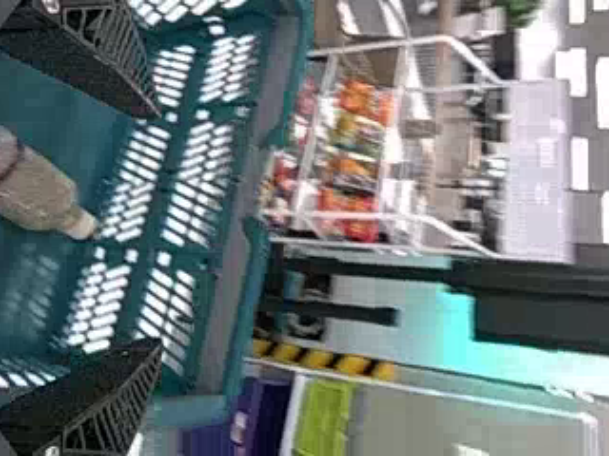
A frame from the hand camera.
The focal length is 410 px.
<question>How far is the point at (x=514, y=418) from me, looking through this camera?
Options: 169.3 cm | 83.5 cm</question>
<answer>169.3 cm</answer>
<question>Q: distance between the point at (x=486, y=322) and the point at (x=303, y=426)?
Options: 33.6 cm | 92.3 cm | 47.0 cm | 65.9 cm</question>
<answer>92.3 cm</answer>
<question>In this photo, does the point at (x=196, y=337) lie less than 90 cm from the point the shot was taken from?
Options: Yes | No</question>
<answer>Yes</answer>
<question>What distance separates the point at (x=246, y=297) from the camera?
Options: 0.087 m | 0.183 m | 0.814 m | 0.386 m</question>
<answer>0.386 m</answer>
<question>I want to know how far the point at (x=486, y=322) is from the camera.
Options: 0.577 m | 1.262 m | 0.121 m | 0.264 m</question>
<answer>1.262 m</answer>
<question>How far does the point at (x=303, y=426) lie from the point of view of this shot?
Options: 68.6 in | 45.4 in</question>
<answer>68.6 in</answer>
